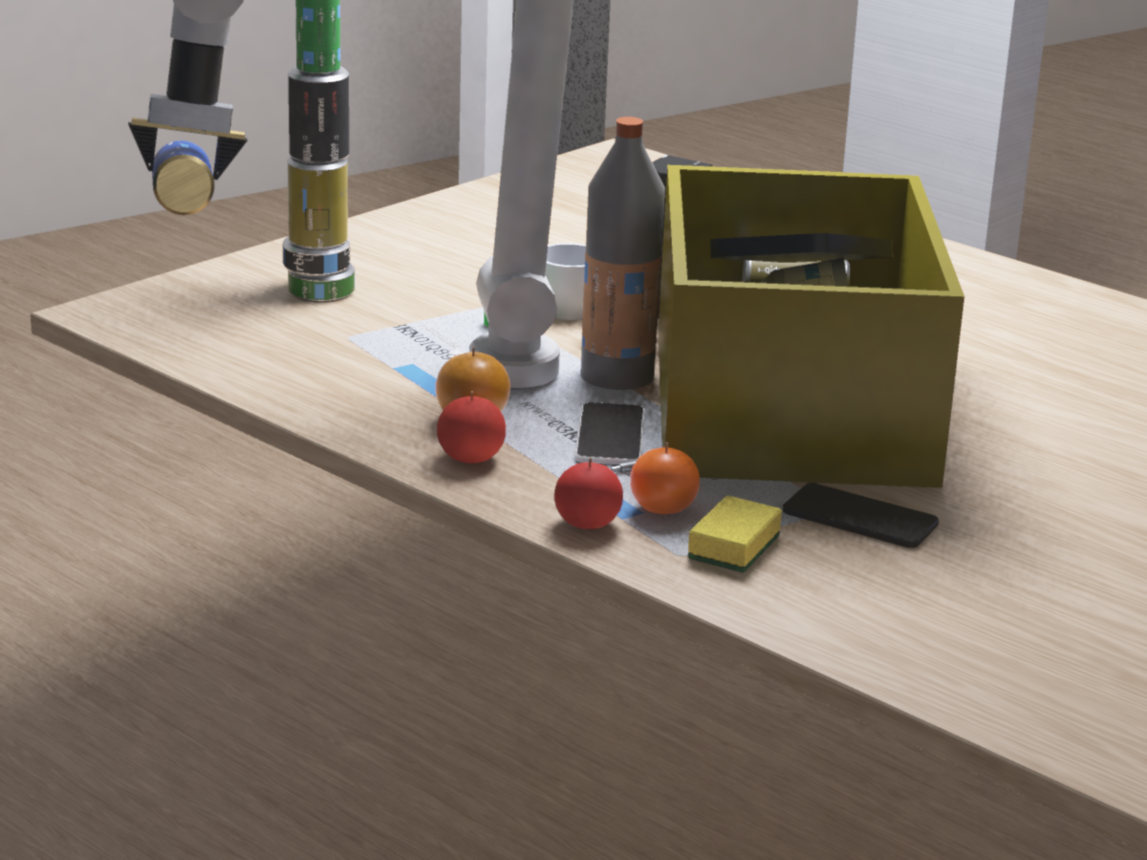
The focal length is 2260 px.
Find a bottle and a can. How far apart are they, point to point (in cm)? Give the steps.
Bottle: pixel (622, 265), depth ~ 256.6 cm
Can: pixel (183, 178), depth ~ 243.2 cm
Difference across the image ~ 48.4 cm
Depth difference = 256.6 - 243.2 = 13.4 cm
Distance = sqrt(difference across the image**2 + depth difference**2) = sqrt(48.4**2 + 13.4**2) = 50.2 cm
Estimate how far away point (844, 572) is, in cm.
223.9
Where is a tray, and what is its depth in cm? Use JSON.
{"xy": [801, 247], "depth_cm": 240.3}
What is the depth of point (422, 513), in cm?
237.8
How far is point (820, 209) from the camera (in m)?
2.701
